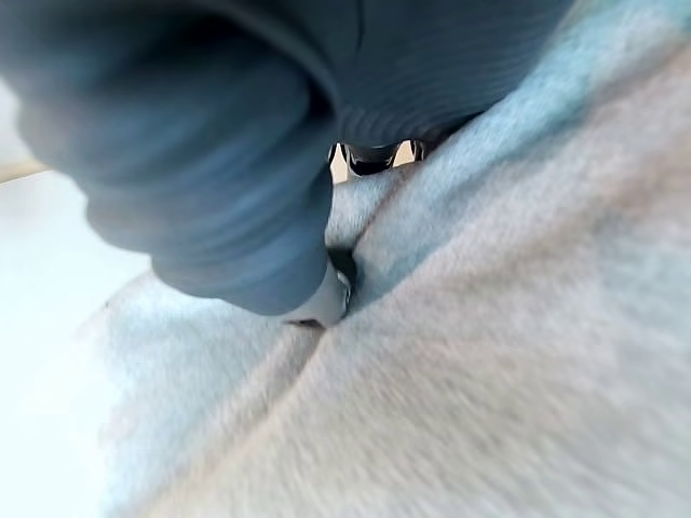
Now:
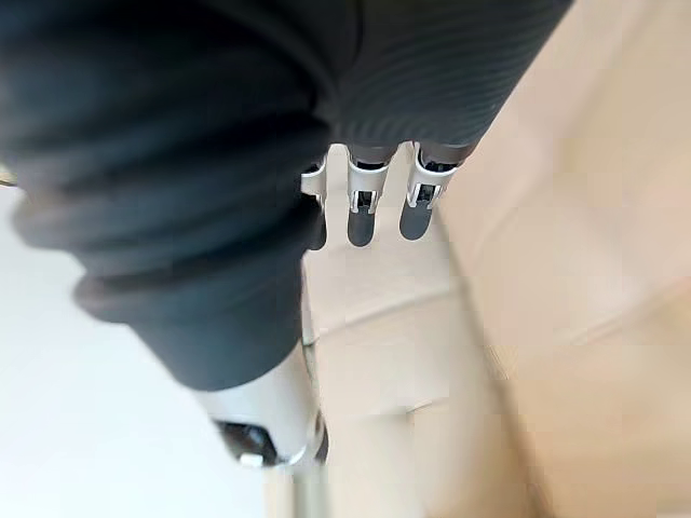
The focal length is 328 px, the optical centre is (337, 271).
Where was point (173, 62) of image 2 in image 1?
on the gripper
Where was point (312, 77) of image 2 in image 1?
on the gripper
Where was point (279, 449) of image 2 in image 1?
moved
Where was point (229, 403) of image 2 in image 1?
moved
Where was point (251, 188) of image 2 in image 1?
on the gripper
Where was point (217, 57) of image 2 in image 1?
on the gripper
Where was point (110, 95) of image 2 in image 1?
on the gripper
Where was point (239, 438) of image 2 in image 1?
moved
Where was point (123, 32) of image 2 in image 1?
on the gripper
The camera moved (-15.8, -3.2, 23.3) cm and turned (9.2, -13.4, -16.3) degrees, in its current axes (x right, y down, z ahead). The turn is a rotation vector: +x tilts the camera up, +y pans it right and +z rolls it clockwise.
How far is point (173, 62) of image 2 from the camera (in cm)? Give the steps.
In image 1: it moves with the camera, so can't triangulate
Depth by eye ≈ 3.8 cm
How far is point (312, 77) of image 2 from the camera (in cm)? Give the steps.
In image 1: it moves with the camera, so can't triangulate
Depth by eye ≈ 5.0 cm
